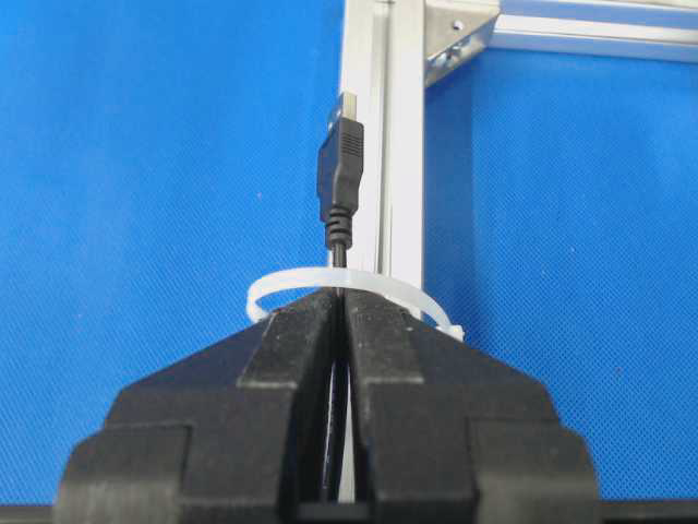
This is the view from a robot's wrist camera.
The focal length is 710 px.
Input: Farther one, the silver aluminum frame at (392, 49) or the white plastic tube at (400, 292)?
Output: It would be the silver aluminum frame.
